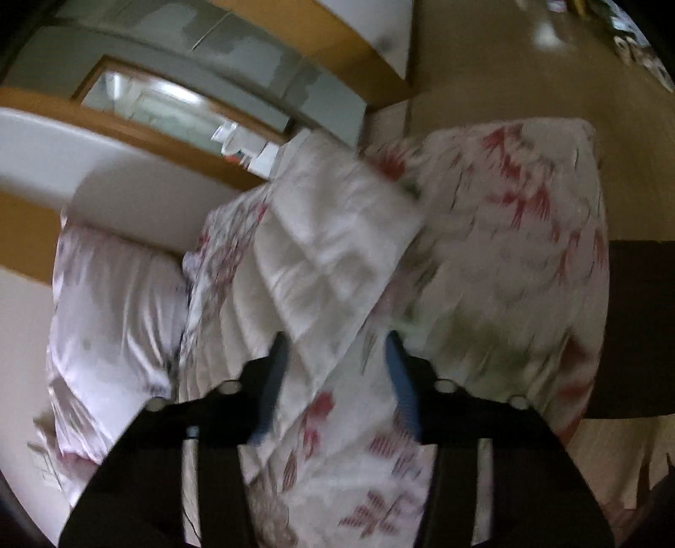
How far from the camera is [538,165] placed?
8.8 cm

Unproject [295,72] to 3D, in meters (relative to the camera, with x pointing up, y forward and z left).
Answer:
(1.018, 0.987, 0.202)

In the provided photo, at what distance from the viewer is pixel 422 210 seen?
13.2cm

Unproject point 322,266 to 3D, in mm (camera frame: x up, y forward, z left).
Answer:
(5, 149, 8)

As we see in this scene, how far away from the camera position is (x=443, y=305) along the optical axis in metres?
0.11

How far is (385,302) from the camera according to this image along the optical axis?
13.2 cm

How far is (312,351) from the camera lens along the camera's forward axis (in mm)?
141

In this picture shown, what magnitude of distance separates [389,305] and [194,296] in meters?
0.40

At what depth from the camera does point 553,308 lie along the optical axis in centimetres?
7.5

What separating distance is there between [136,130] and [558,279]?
743 millimetres

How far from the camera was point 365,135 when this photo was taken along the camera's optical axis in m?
1.16

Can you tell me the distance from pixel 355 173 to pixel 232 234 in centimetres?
25.0

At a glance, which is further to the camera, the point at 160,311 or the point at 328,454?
the point at 160,311

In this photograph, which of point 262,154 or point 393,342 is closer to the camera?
point 393,342

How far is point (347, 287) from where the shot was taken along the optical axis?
0.436ft

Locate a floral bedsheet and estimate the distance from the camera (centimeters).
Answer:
[506, 261], 9.4 centimeters

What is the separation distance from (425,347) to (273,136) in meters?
1.71

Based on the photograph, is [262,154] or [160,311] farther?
[262,154]
